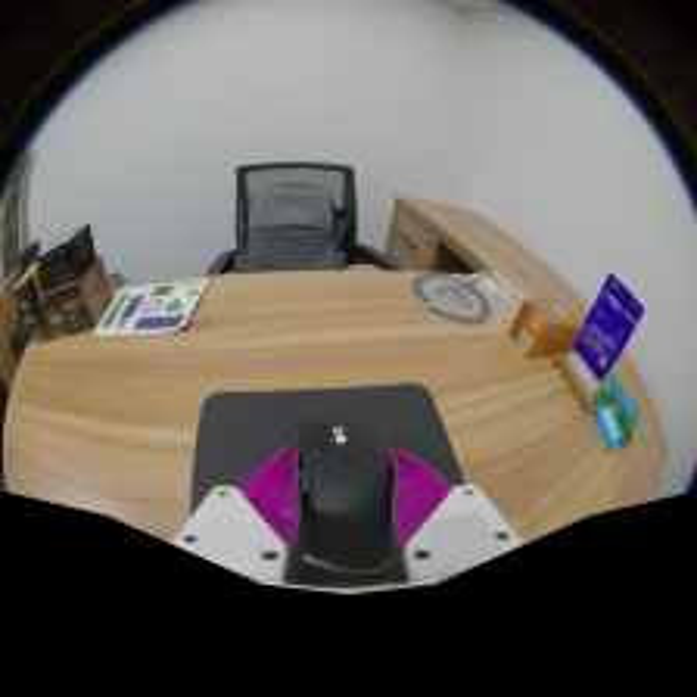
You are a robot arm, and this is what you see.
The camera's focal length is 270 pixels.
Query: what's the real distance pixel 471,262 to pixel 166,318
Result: About 76.0 cm apart.
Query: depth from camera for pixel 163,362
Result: The camera is 28.5 cm from pixel 163,362.
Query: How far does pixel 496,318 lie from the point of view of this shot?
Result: Somewhere near 45.9 cm.
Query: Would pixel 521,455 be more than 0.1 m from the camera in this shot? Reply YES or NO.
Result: YES
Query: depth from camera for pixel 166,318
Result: 33.9 cm from the camera.
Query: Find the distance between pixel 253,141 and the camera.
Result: It's 103.1 cm away.
